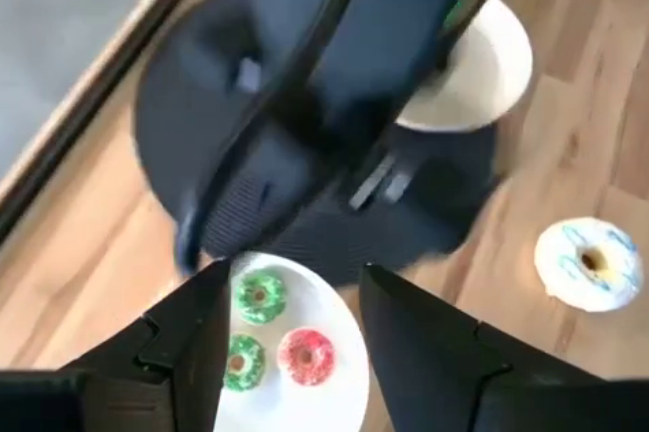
narrower than 3 inches, the pink donut at column 305, row 354? Return JSON.
Answer:
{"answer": true}
Kindly provide the distance between the pink donut at column 305, row 354 and the small green donut at column 243, row 373. Use inches. Roughly is fine. Return JSON.
Answer:
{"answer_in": 2}
How far is the pink donut at column 305, row 354 from where the picture was taken, in inches? Roughly is fine. Return JSON.
Answer:
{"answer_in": 15}
How far into the scene is the small green donut at column 243, row 373, counting from the camera, in inches? Roughly is fine. Return JSON.
Answer:
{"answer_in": 14}
